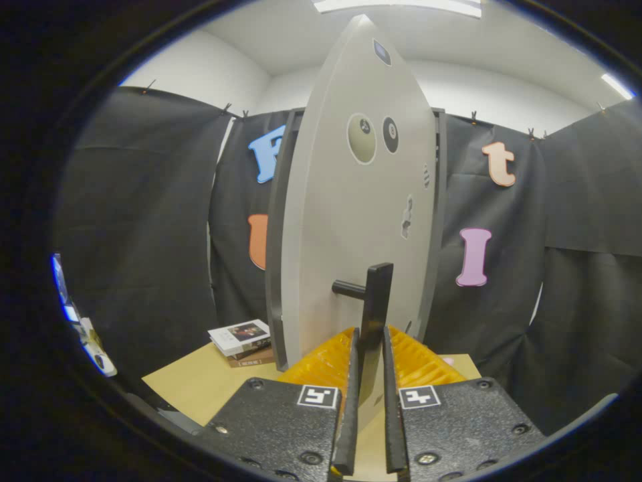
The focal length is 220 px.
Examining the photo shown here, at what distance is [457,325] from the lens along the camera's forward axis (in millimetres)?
691

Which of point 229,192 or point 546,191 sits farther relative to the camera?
point 229,192

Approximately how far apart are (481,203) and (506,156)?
0.964ft

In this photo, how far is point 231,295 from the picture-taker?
1155 millimetres

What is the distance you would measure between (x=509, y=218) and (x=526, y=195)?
157mm

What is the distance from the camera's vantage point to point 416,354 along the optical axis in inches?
3.68

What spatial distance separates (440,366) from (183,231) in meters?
1.243

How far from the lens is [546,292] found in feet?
1.654

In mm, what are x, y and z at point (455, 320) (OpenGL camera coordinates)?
(517, -369, -696)

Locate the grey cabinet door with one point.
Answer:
(356, 221)

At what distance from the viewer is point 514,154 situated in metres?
0.584

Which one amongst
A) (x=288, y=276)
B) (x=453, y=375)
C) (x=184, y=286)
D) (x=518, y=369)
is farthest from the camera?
(x=184, y=286)

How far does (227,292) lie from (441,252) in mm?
1136

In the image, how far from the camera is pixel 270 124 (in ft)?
3.722

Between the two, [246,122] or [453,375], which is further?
[246,122]

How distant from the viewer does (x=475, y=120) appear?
0.646 m

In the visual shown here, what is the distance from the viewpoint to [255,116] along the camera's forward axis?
1.182 meters

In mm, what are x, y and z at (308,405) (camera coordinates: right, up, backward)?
(-9, -67, -58)
